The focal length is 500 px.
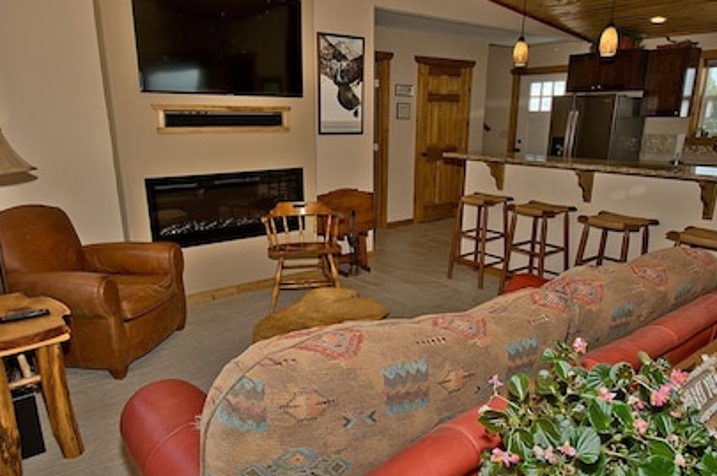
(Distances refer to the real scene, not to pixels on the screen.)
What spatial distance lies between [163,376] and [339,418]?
7.51 ft

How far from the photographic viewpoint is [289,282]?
12.9 ft

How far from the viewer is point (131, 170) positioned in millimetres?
3560

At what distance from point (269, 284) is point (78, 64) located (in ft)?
7.05

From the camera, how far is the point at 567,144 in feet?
21.7

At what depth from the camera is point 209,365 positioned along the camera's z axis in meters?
2.96

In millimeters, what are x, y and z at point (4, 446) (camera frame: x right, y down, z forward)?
(-1414, 837, 2001)

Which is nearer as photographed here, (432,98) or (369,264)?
(369,264)

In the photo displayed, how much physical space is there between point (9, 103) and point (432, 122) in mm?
4847

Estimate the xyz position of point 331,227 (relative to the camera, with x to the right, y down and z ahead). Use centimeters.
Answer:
(-21, -8, 395)

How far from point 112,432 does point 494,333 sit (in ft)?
6.73

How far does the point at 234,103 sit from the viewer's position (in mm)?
3950

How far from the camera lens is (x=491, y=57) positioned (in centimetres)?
743

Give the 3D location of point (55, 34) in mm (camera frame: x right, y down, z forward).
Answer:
(-1939, -1301, 3263)

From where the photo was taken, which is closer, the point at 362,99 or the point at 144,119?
the point at 144,119

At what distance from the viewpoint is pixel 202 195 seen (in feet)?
12.9

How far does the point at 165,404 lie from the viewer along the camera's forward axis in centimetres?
142

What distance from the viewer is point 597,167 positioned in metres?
3.65

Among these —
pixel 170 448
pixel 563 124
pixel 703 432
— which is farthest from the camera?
pixel 563 124

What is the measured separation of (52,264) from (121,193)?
32.4 inches

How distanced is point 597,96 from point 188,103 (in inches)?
200

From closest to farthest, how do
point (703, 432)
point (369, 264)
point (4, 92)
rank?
point (703, 432) → point (4, 92) → point (369, 264)

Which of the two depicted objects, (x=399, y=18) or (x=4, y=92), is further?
(x=399, y=18)
